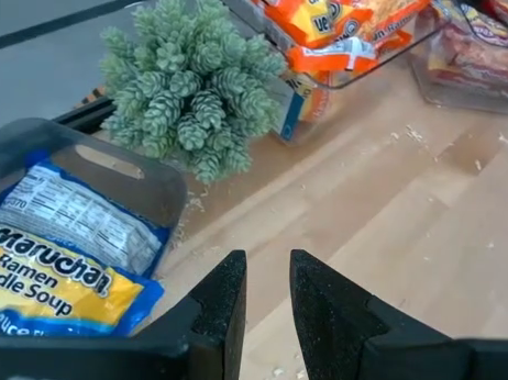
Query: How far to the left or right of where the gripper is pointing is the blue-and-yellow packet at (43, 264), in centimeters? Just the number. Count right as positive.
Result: -12.8
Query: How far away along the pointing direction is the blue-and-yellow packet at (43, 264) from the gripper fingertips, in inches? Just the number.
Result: 3.8
